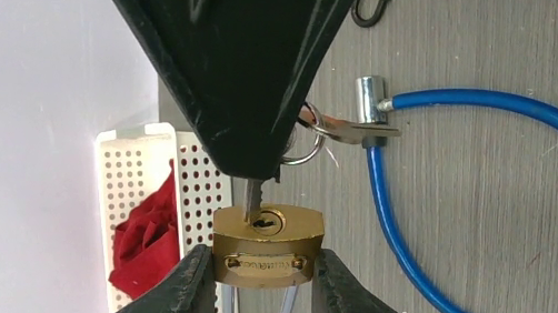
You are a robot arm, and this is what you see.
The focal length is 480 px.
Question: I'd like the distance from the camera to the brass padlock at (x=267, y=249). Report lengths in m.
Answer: That's 0.127 m.

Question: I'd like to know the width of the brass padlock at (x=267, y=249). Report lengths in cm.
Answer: Somewhere near 2.9 cm.

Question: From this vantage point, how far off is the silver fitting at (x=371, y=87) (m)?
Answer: The silver fitting at (x=371, y=87) sits about 0.405 m away.

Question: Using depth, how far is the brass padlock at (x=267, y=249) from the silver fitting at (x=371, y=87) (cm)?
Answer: 31.2 cm

